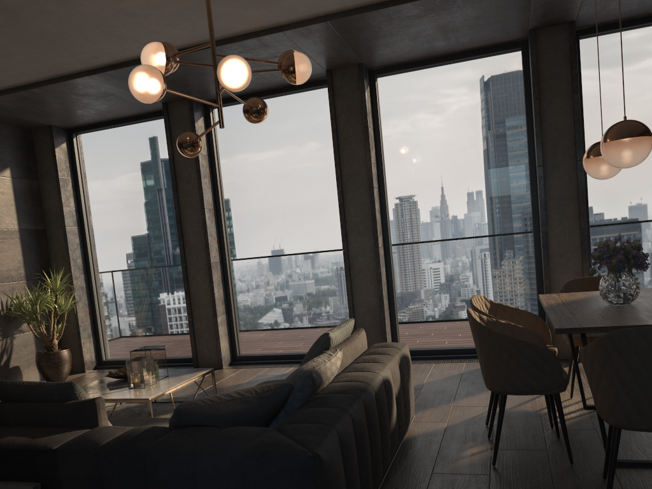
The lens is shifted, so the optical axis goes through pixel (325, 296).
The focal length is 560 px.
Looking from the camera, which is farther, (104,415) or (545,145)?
(545,145)

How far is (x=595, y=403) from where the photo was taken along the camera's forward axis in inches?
98.9

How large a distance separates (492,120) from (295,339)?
10.1 ft

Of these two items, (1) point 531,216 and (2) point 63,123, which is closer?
(1) point 531,216

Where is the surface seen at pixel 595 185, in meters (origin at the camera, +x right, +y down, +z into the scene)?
(2.52, -1.03, 5.27)

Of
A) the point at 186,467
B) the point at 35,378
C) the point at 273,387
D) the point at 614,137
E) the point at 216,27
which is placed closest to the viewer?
the point at 186,467

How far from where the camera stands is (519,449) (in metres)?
3.24

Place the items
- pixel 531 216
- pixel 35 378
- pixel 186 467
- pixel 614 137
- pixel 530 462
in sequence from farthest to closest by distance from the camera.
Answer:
pixel 35 378, pixel 531 216, pixel 530 462, pixel 614 137, pixel 186 467

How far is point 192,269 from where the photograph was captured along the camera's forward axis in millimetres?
6367

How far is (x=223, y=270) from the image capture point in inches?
256

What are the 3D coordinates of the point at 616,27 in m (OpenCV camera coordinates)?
(2.60, -2.40, 5.03)

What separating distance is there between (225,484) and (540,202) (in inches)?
165

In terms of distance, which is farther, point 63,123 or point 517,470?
point 63,123

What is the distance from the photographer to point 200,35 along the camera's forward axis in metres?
4.56

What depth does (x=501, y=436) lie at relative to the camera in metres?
3.46

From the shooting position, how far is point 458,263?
5.73 meters

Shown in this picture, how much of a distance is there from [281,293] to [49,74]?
10.1ft

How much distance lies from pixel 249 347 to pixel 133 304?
164 centimetres

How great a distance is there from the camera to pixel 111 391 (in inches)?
169

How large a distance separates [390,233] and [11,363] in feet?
14.7

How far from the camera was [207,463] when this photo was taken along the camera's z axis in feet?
6.66

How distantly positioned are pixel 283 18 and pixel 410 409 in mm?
3121

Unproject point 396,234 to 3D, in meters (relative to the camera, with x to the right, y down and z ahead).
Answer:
(0.74, -0.64, 5.88)
